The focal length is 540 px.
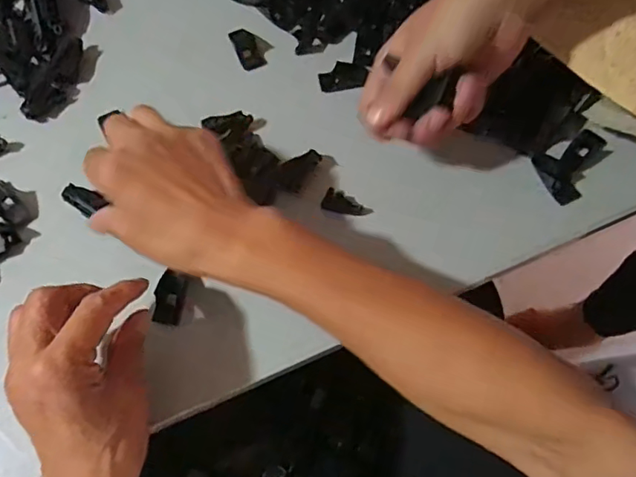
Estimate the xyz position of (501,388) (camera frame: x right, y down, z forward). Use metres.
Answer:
(0.097, 0.079, 0.288)

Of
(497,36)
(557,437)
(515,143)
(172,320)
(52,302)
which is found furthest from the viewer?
(515,143)

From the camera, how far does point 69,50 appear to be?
1.492 feet

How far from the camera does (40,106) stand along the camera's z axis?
435mm

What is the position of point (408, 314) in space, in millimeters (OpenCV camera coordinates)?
(51, 43, 304)

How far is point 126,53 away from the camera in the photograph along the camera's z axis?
1.525ft

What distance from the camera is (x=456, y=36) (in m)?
0.33

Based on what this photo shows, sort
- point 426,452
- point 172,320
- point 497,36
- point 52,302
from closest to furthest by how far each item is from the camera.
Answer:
point 52,302 < point 497,36 < point 172,320 < point 426,452

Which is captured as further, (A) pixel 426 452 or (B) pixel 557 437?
(A) pixel 426 452

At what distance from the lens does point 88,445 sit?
0.28m

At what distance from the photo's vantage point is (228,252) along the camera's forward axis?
1.000 feet

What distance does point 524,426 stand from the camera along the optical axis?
28.4cm

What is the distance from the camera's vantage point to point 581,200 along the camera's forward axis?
1.350 feet

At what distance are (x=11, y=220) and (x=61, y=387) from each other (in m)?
0.18

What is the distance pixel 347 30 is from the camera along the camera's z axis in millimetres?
467

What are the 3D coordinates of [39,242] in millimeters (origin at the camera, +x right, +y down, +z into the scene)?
(-203, 3, 397)

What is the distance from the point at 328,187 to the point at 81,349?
0.21 meters

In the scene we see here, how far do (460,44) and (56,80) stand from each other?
0.32 metres

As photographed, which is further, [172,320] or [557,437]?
[172,320]

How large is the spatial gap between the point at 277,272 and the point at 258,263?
12 mm

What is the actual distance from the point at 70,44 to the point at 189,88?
11.0 centimetres

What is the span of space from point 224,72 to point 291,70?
57 mm

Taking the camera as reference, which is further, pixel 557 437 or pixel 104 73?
pixel 104 73
